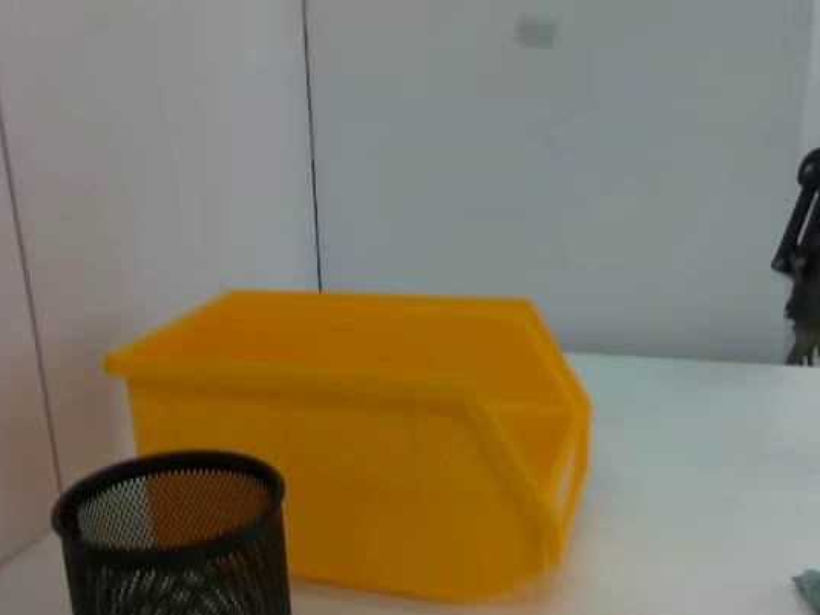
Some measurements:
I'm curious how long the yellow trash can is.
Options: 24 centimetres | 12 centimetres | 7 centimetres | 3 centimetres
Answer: 24 centimetres
